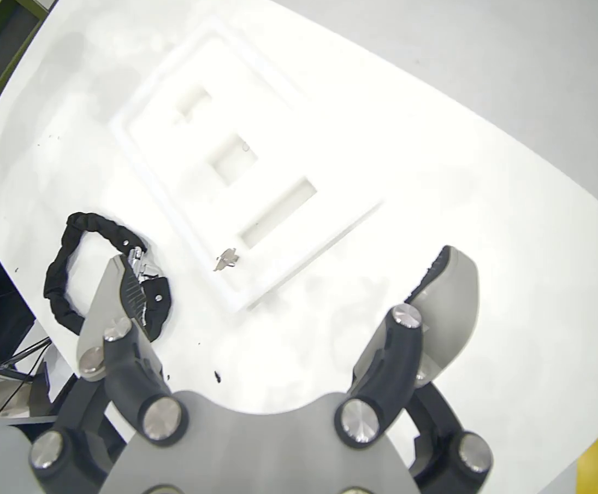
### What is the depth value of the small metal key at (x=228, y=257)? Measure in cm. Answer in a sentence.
Looking through the camera, the small metal key at (x=228, y=257) is about 27.9cm away.

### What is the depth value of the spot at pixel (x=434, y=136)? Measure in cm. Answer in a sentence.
Looking through the camera, the spot at pixel (x=434, y=136) is about 28.2cm away.

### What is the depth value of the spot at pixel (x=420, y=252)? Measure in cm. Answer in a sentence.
Looking through the camera, the spot at pixel (x=420, y=252) is about 28.6cm away.

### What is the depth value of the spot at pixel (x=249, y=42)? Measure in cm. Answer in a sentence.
Looking through the camera, the spot at pixel (x=249, y=42) is about 31.4cm away.

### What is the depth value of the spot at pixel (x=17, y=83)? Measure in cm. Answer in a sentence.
Looking through the camera, the spot at pixel (x=17, y=83) is about 38.9cm away.

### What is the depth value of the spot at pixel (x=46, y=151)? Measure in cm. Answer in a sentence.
Looking through the camera, the spot at pixel (x=46, y=151) is about 37.2cm away.

